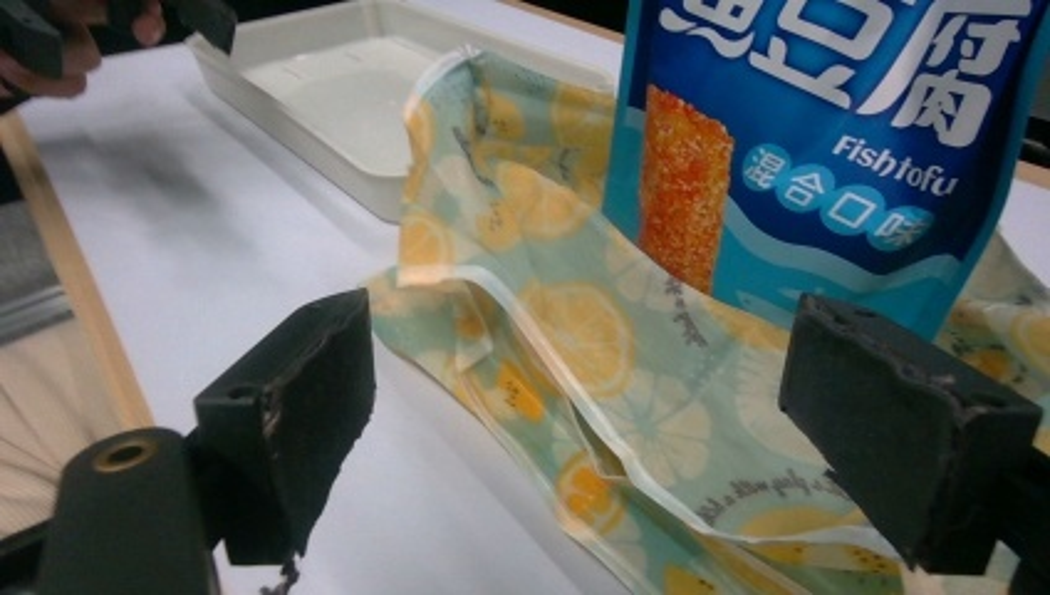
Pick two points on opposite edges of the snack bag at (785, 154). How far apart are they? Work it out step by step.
Real size ≈ 14.8 cm
Endpoints: (614, 142), (1012, 170)
Apparent size = sqrt((1012 - 614)^2 + (170 - 142)^2) = 399 px
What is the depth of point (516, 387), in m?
0.22
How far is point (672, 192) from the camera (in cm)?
21.9
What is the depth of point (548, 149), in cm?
27.5
